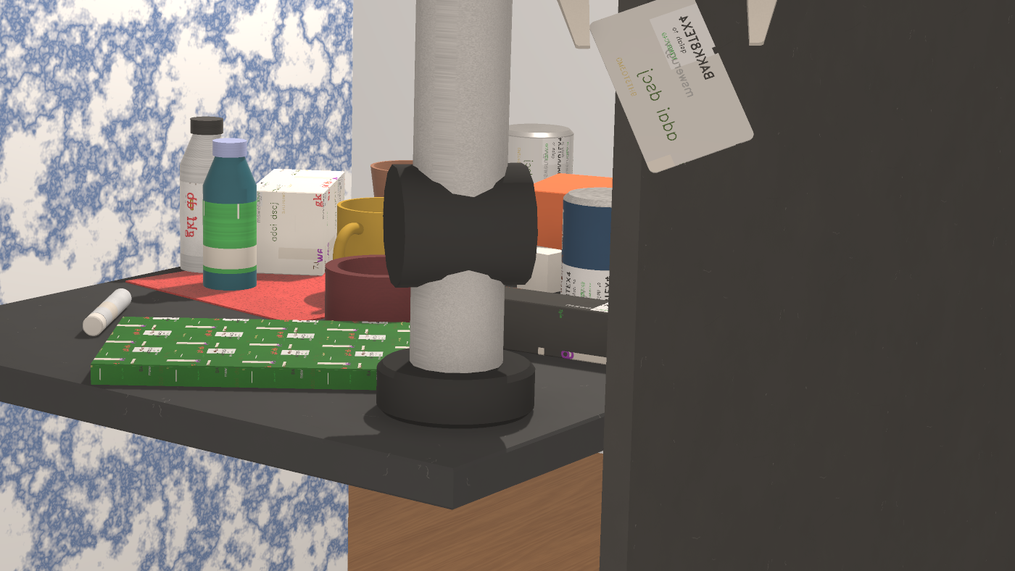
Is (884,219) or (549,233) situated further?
(549,233)

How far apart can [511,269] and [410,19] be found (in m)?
3.245

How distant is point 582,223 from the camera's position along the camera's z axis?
188.9 centimetres

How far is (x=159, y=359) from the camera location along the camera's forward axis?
67.24 inches

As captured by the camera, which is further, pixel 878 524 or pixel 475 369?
pixel 878 524

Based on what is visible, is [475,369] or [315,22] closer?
[475,369]

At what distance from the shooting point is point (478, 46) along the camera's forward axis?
1560 millimetres

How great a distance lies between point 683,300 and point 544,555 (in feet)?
8.979

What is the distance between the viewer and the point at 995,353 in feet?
6.101

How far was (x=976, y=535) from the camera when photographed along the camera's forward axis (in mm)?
1880

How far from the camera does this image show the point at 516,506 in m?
4.406

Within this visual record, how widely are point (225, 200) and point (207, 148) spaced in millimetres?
92

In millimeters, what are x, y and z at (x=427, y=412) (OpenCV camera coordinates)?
(-56, 89, 1593)

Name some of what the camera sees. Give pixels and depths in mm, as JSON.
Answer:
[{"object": "marker", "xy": [106, 312], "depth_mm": 1863}, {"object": "book", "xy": [246, 353], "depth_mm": 1732}]

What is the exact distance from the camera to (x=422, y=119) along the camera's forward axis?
158.4 centimetres

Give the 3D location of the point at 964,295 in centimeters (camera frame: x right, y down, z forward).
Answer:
(35.8, 0.8, 179.1)

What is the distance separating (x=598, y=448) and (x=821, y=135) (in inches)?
11.00

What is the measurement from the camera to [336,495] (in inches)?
113.20
